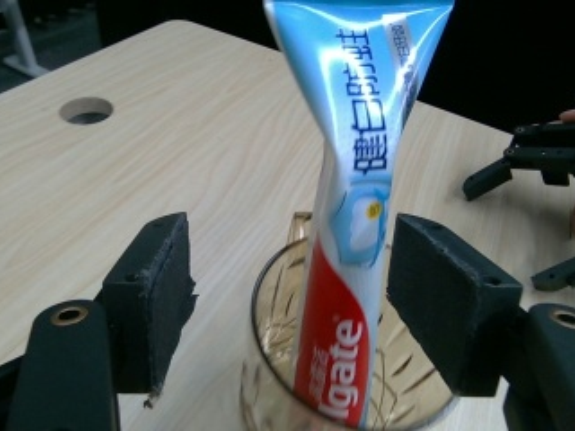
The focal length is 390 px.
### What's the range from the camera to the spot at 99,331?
6.0 centimetres.

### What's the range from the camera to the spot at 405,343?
17.5 centimetres.

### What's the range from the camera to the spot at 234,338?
23.2 centimetres.

